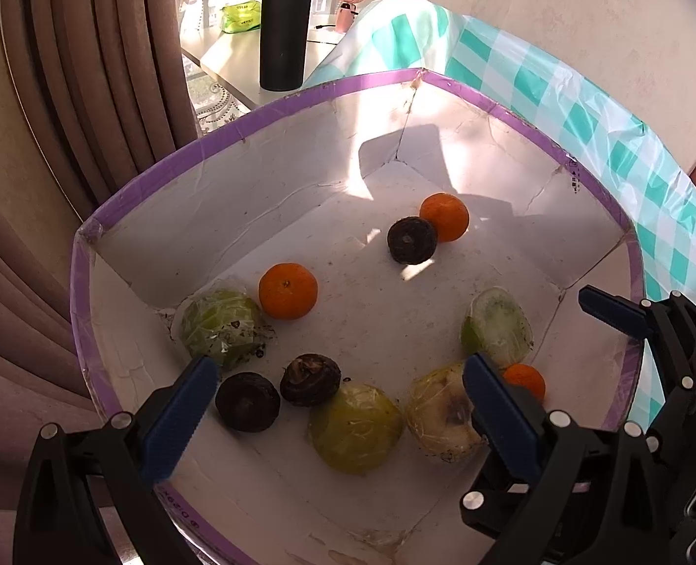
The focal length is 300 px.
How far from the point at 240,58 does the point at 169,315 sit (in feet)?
1.641

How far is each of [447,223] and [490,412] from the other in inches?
7.43

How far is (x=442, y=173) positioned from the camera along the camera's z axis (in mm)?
294

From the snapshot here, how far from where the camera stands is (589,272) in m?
0.220

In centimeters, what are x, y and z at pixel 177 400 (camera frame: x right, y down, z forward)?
(-5.3, 3.7, 7.8)

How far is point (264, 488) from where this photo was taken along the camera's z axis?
0.455 feet

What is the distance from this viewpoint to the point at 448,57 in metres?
0.298

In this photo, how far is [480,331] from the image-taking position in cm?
19.4

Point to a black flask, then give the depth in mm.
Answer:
[286,17], 265 mm

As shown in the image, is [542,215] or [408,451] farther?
[542,215]

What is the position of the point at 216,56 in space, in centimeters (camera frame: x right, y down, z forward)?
(-26.2, -45.0, 43.7)

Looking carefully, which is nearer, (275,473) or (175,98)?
(275,473)

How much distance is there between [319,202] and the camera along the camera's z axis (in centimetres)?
27.3

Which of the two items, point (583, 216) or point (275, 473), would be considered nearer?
point (275, 473)

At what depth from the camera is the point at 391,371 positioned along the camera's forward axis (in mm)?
211

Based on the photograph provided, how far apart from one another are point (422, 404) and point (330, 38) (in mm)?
737

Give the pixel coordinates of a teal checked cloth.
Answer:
(589, 111)

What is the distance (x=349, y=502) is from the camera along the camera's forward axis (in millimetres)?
161

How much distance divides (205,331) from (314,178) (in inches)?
6.10
